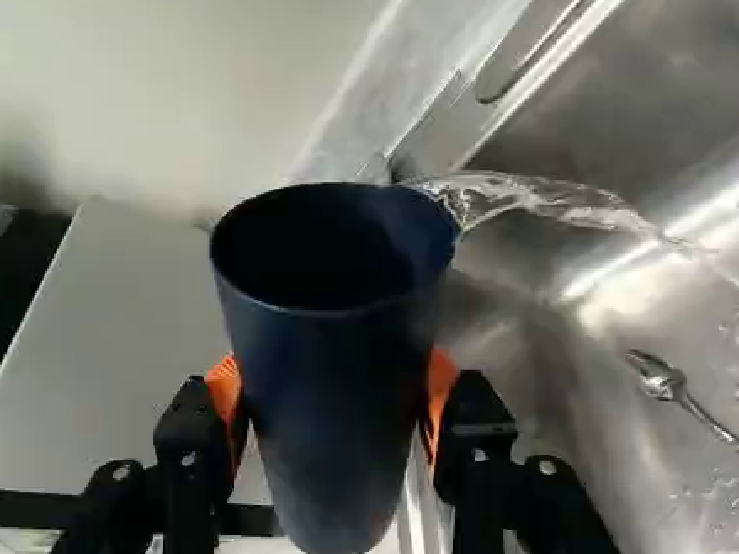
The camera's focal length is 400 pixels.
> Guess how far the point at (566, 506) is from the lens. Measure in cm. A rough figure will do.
approx. 11 centimeters
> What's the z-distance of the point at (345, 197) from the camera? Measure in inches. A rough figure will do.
approx. 6 inches
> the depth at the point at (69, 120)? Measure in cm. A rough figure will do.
approx. 48 centimeters
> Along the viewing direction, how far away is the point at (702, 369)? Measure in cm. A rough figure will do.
approx. 36 centimeters
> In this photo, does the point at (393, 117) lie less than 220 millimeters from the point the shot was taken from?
nope
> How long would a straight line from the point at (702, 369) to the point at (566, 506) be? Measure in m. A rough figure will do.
approx. 0.34 meters
